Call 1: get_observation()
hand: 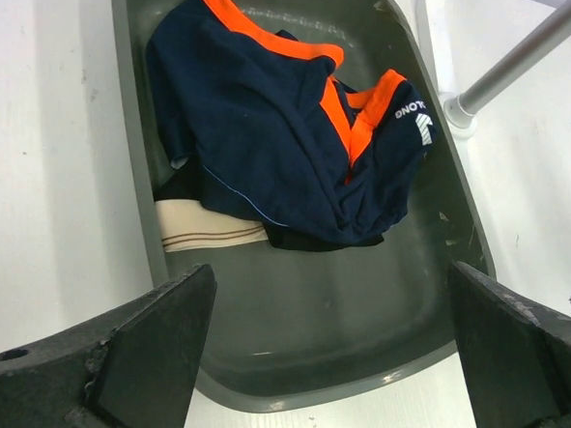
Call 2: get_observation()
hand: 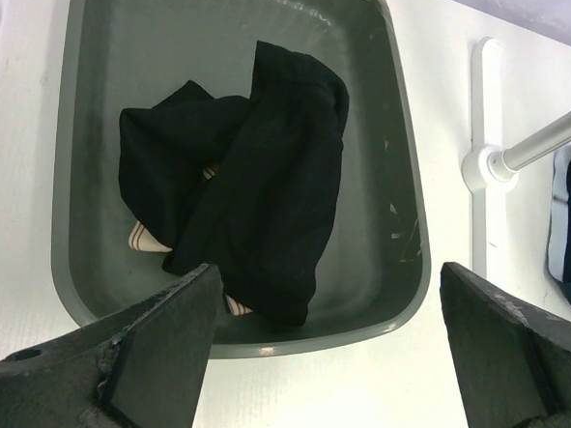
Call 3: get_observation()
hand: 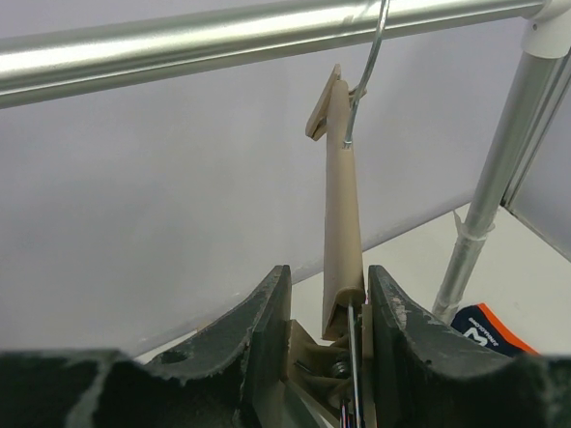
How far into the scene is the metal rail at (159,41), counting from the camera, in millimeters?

150mm

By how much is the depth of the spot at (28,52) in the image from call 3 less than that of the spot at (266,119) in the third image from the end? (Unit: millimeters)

151mm

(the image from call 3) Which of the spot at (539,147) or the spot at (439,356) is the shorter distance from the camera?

the spot at (439,356)

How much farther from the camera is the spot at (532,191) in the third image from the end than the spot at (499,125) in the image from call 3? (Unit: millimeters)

206mm

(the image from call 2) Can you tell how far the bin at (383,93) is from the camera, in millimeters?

382mm

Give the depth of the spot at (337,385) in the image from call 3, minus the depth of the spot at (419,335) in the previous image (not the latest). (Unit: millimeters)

-233mm

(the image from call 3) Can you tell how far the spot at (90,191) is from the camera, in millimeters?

456mm

